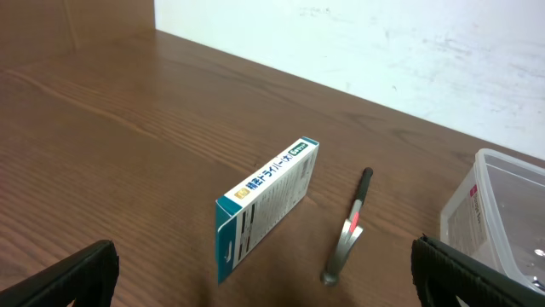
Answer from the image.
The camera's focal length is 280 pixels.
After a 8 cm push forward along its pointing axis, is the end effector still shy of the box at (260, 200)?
yes
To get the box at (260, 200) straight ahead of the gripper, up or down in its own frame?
down
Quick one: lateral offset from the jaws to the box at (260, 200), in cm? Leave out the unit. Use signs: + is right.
-1.1
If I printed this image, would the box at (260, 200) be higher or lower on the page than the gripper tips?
higher
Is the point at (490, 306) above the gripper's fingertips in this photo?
no
